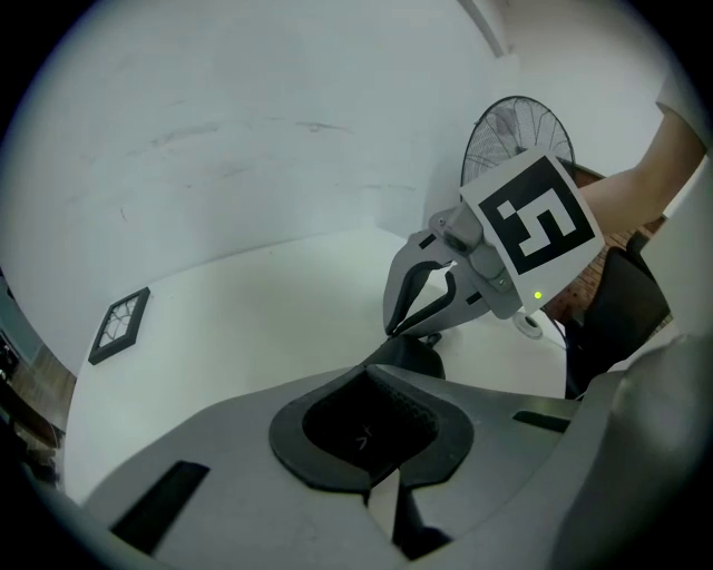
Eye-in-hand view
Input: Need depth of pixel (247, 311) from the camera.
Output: 21.7 cm.
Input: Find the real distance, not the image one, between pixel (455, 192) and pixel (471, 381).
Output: 97.5 cm.
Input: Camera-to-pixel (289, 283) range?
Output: 27.8 cm.
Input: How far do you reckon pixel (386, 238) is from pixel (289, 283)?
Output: 31.6 cm.
